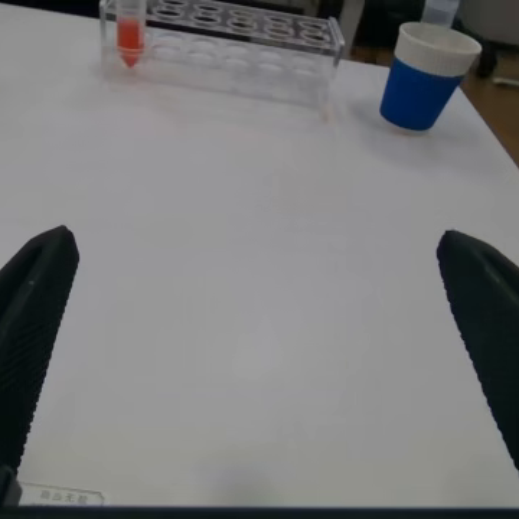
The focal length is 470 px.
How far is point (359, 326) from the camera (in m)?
0.298
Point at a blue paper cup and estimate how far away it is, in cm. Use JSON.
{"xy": [436, 52], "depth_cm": 43.1}
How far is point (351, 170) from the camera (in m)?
0.428
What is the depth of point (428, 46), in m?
0.430
